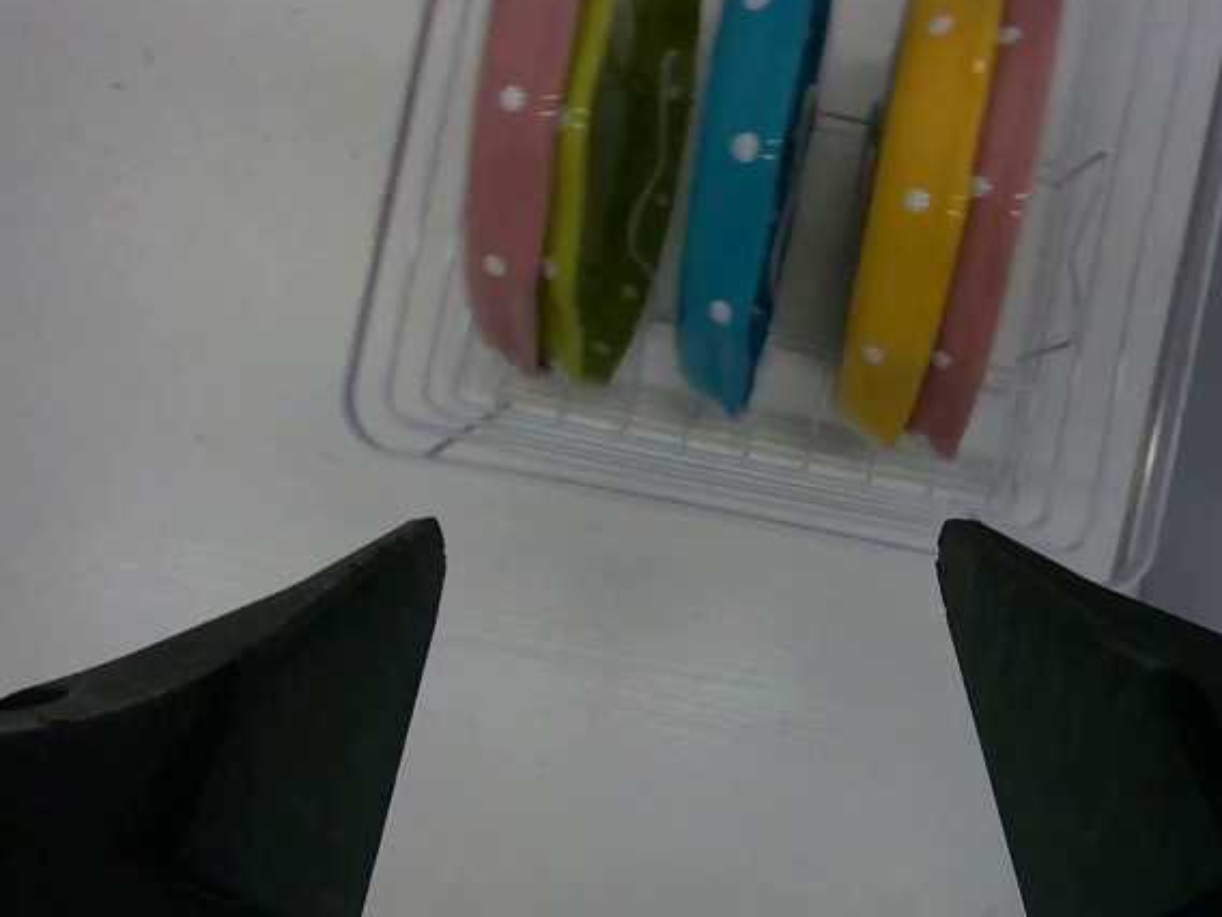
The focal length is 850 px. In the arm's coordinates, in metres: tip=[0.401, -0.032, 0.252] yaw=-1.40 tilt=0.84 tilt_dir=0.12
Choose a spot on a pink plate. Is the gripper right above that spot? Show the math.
Pink plate: pixel (538, 1)
Spot straight below the gripper: (662, 454)
Error right in the image ≈ -0.034 m
Error up in the image ≈ 0.127 m
Image right, in the arm's axes = (cos(yaw), sin(yaw)) = (cos(-1.40), sin(-1.40)) = (0.170, -0.985)
Image up, in the arm's axes = (-sin(yaw), cos(yaw)) = (0.985, 0.170)
Move = error right × image right + error up × image up = -0.034 × (0.170, -0.985) + 0.127 × (0.985, 0.170) = (0.119, 0.055) m
New position = tip + move = (0.401, -0.032) + (0.119, 0.055) = (0.520, 0.023) m
Distance to move = √(0.119² + 0.055²) = 0.131 m
Lined up (within 0.02 m)? 0.131 ≥ 0.02, so no
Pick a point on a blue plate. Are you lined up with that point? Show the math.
Blue plate: pixel (771, 33)
Spot straight below the gripper: (662, 454)
Error right in the image ≈ 0.026 m
Error up in the image ≈ 0.120 m
Image right, in the arm's axes = (cos(yaw), sin(yaw)) = (cos(-1.40), sin(-1.40)) = (0.170, -0.985)
Image up, in the arm's axes = (-sin(yaw), cos(yaw)) = (0.985, 0.170)
Move = error right × image right + error up × image up = 0.026 × (0.170, -0.985) + 0.120 × (0.985, 0.170) = (0.123, -0.005) m
New position = tip + move = (0.401, -0.032) + (0.123, -0.005) = (0.524, -0.037) m
Distance to move = √(0.123² + (-0.005)²) = 0.123 m
Lined up (within 0.02 m)? 0.123 ≥ 0.02, so no
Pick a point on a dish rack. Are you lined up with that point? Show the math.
Dish rack: pixel (1063, 463)
Spot straight below the gripper: (662, 454)
Error right in the image ≈ 0.204 m
Error up in the image ≈ -0.008 m
Image right, in the arm's axes = (cos(yaw), sin(yaw)) = (cos(-1.40), sin(-1.40)) = (0.170, -0.985)
Image up, in the arm's axes = (-sin(yaw), cos(yaw)) = (0.985, 0.170)
Move = error right × image right + error up × image up = 0.204 × (0.170, -0.985) + (-0.008) × (0.985, 0.170) = (0.027, -0.202) m
New position = tip + move = (0.401, -0.032) + (0.027, -0.202) = (0.428, -0.234) m
Distance to move = √(0.027² + (-0.202)²) = 0.204 m
Lined up (within 0.02 m)? 0.204 ≥ 0.02, so no
